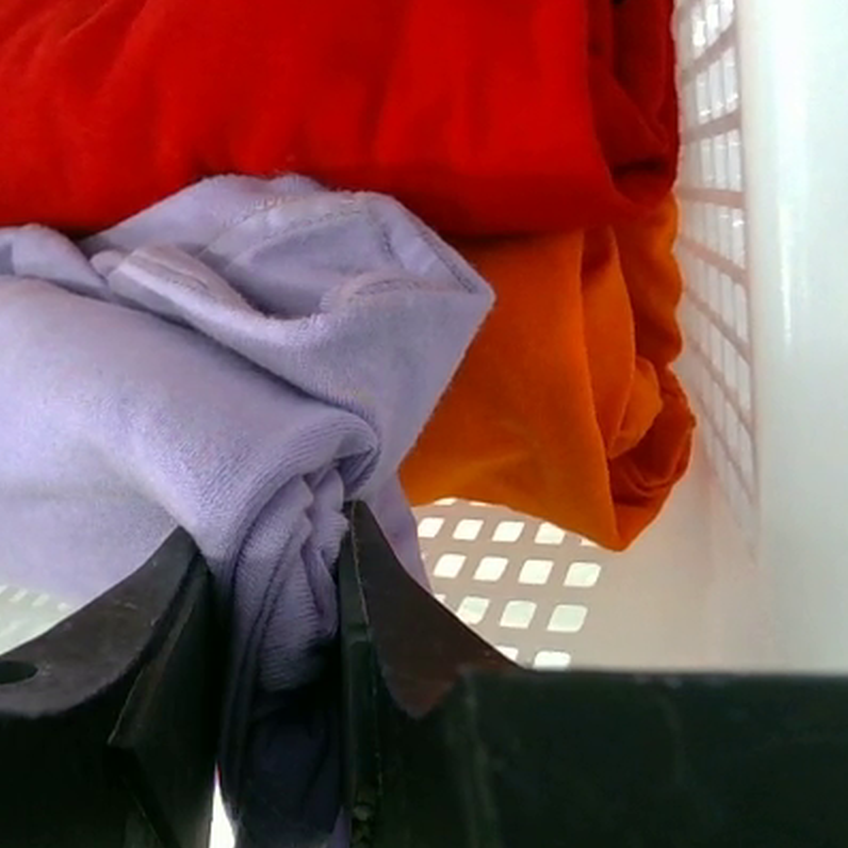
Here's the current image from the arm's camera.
To grab the cloth at (224, 369), do I steer left or right? Answer: Left, judging by the image.
What's the remaining forward stroke to the cloth at (224, 369)? Answer: About 1.4 centimeters, forward only.
